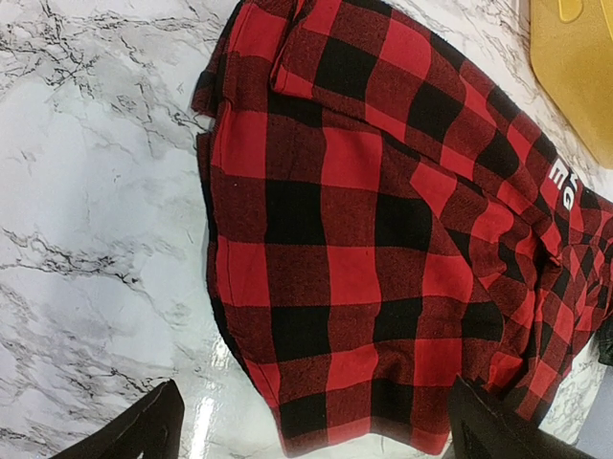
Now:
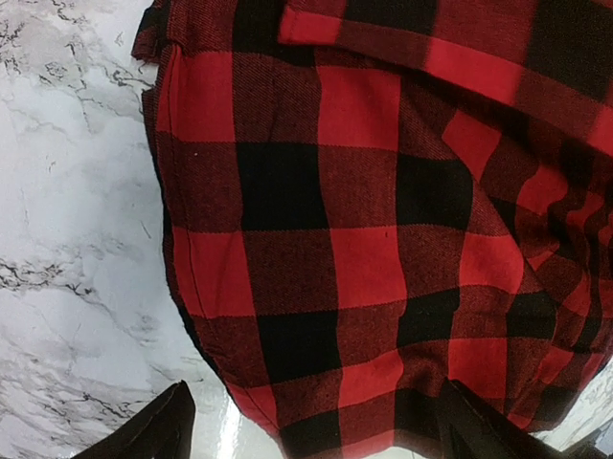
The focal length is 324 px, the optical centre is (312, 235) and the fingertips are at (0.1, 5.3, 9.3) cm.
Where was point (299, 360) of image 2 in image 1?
[299, 344]
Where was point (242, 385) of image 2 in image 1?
[256, 362]
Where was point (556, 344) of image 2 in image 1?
[505, 352]
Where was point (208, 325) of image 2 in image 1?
[235, 312]
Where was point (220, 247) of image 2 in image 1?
[249, 253]
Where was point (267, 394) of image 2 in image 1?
[274, 370]
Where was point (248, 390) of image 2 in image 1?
[260, 366]
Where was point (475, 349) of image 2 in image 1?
[436, 347]
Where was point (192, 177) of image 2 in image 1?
[232, 201]
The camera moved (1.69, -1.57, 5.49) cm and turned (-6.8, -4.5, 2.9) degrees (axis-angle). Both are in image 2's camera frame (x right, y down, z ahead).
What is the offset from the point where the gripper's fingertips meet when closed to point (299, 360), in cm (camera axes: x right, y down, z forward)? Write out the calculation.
Same point in image 1: (299, 344)
Lens distortion: small
Corrected for the turn = (299, 344) rotated by (6.8, 4.5, -2.9) degrees = (329, 303)
Parallax in y = 303 - 360 = -57 px
Pixels from centre = 303 - 235 = 68 px
Depth = (focal length * move down - pixels from centre * move ahead) / parallax = (324 * (-1.57) - 68 * 5.49) / (-57) = (-508.68 - 373.32) / (-57) = -882 / (-57) = 15.5 cm
Right of the camera ~ -0.7 cm
Down from the camera ~ 6.3 cm
Offset = (right, down, depth) - fingertips = (-0.7, 6.3, 15.5) - (0.1, 5.3, 9.3) = (-0.8, 1.0, 6.2) cm
Between the fingers? no
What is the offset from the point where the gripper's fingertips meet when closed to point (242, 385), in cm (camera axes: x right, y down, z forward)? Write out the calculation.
Same point in image 1: (256, 362)
Lens distortion: large, but it has little effect on this depth
Corrected for the turn = (256, 362) rotated by (6.8, 4.5, -2.9) degrees = (289, 320)
Parallax in y = 320 - 385 = -65 px
Pixels from centre = 320 - 235 = 85 px
Depth = (focal length * move down - pixels from centre * move ahead) / parallax = (324 * (-1.57) - 85 * 5.49) / (-65) = (-508.68 - 466.65) / (-65) = -975.33 / (-65) = 15.0 cm
Right of the camera ~ -3.6 cm
Down from the camera ~ 7.6 cm
Offset = (right, down, depth) - fingertips = (-3.6, 7.6, 15.0) - (0.1, 5.3, 9.3) = (-3.7, 2.3, 5.7) cm
Between the fingers? no
